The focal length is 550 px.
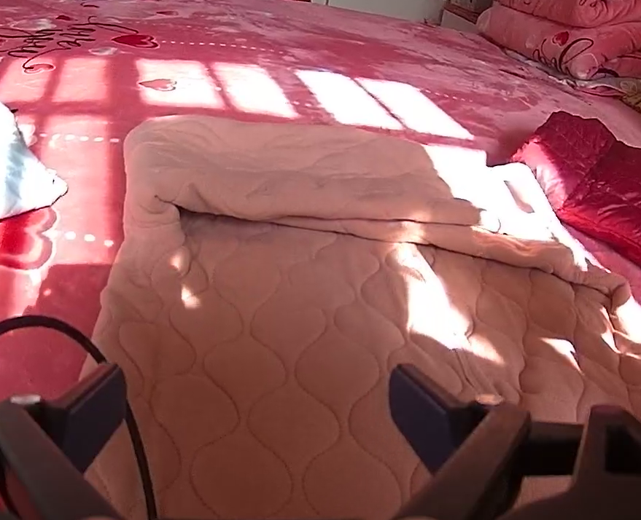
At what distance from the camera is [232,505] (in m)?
0.209

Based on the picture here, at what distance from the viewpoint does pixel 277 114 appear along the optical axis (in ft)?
2.020

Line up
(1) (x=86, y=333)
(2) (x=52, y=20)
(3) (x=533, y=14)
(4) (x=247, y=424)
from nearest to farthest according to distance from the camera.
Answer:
(4) (x=247, y=424), (1) (x=86, y=333), (2) (x=52, y=20), (3) (x=533, y=14)

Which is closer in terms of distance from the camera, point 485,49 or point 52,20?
point 52,20

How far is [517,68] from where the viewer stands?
1.216 metres

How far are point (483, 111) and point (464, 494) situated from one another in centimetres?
79.4

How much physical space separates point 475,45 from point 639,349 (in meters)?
1.279

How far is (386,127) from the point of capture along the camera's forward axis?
0.640 metres

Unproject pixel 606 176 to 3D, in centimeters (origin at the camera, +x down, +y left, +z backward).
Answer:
(-9.0, -32.4, -54.6)

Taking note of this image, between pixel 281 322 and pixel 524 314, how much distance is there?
176 mm

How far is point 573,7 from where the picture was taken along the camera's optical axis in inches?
43.64

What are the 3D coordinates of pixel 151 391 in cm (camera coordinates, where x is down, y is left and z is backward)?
(6.5, 8.1, -25.0)

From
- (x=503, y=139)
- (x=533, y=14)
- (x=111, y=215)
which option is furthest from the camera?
(x=533, y=14)

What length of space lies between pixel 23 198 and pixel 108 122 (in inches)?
7.49

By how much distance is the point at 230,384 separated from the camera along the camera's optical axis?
266mm

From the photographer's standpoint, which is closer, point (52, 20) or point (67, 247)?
point (67, 247)

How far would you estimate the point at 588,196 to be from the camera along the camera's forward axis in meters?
0.533

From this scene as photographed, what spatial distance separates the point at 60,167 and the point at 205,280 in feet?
0.681

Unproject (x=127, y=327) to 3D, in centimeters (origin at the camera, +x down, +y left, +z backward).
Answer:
(3.7, 10.4, -28.0)

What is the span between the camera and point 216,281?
0.332 meters

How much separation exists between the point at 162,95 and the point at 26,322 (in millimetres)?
388

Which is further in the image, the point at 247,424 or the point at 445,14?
the point at 445,14

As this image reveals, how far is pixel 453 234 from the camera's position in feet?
1.327
